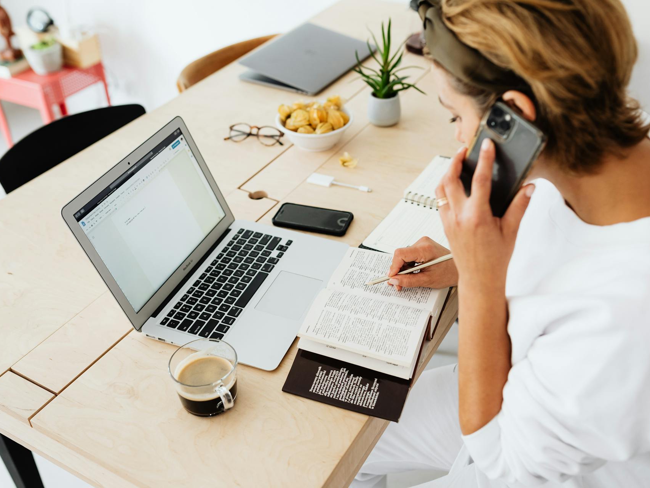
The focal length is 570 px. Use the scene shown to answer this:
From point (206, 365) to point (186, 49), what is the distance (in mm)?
2602

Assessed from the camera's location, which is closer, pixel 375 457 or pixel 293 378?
pixel 293 378

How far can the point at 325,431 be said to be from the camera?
0.84 meters

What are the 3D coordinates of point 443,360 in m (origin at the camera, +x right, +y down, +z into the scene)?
(0.40, 0.39, 1.95)

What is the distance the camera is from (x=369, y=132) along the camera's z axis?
5.19ft

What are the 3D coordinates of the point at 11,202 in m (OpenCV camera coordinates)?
(-0.76, -0.10, 1.36)

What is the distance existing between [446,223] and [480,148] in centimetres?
12

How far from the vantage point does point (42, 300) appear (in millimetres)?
1086

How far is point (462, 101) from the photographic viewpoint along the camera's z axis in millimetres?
794

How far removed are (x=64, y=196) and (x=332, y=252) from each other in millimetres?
694

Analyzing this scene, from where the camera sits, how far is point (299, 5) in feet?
8.91

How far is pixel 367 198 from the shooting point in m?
1.32

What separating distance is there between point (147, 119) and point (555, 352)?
53.2 inches

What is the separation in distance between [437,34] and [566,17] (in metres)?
0.16

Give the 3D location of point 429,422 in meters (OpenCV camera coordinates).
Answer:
(0.22, 0.37, 1.20)

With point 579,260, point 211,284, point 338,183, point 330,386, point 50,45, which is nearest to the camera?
point 579,260

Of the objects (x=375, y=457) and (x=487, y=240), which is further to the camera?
(x=375, y=457)

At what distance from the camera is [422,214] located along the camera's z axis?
4.09ft

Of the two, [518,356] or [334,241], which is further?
[334,241]

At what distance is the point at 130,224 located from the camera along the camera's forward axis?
99cm

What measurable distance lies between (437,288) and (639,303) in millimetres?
379

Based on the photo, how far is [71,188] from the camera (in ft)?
4.60

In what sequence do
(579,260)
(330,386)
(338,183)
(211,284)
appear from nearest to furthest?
(579,260)
(330,386)
(211,284)
(338,183)
